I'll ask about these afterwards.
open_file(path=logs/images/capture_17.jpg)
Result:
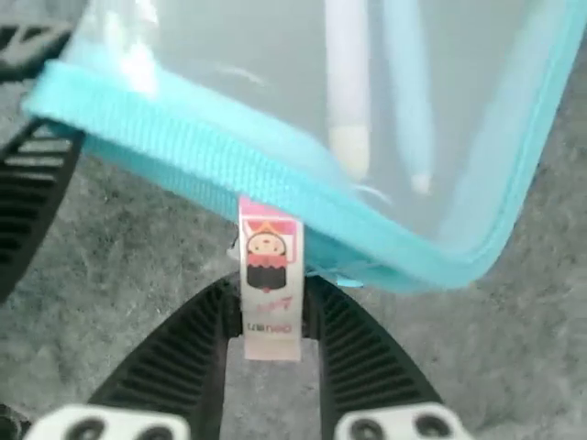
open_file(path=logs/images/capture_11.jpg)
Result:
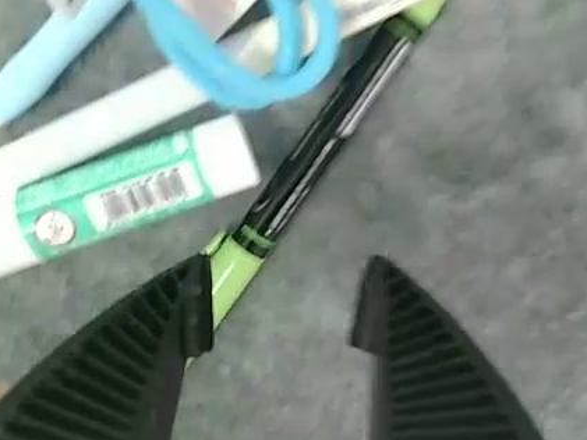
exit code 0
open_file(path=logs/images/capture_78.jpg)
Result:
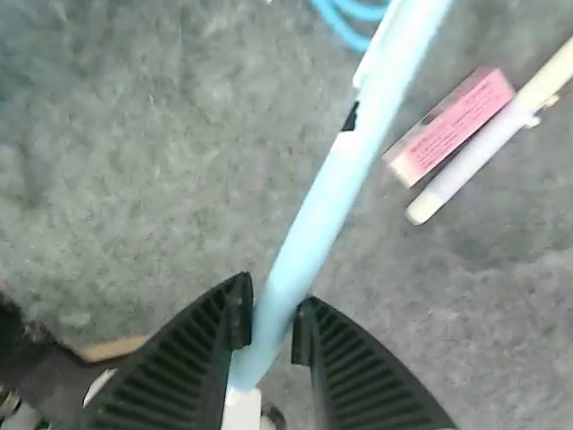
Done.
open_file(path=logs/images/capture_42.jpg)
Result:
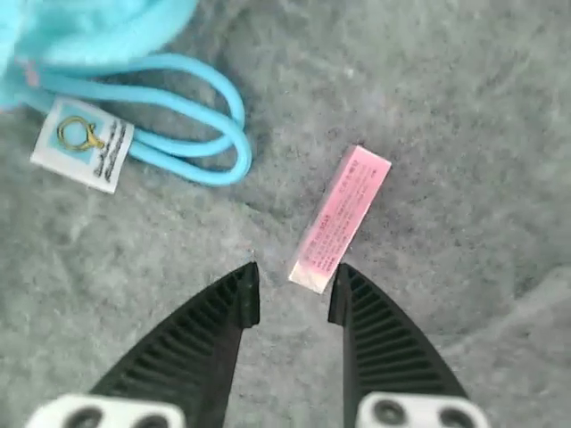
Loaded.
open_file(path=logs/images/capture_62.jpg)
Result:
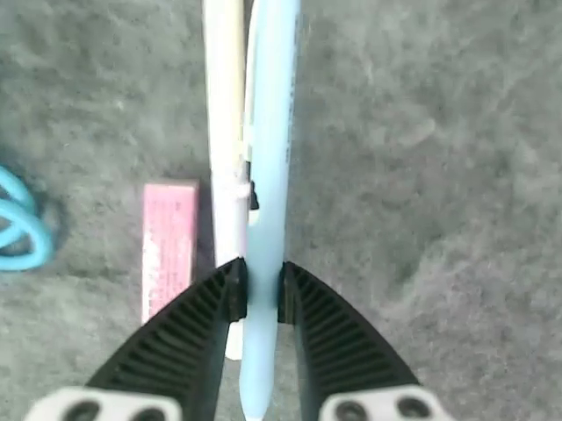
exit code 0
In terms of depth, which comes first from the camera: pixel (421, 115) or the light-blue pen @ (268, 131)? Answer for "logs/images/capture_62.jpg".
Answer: the light-blue pen @ (268, 131)
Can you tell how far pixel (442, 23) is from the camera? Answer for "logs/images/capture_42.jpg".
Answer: approx. 154 millimeters
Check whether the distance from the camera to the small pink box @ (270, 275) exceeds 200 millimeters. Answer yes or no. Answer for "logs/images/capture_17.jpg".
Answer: no
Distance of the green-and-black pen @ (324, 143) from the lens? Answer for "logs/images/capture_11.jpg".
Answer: approx. 167 millimeters
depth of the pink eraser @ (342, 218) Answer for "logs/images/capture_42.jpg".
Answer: approx. 159 millimeters
